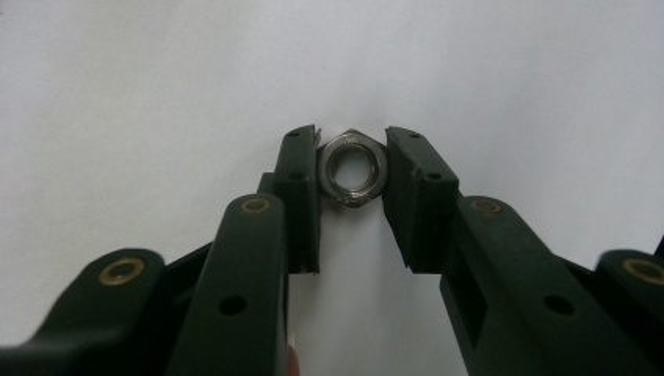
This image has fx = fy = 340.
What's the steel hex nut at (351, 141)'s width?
2.0 centimetres
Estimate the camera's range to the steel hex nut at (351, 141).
That's 9.5 centimetres.
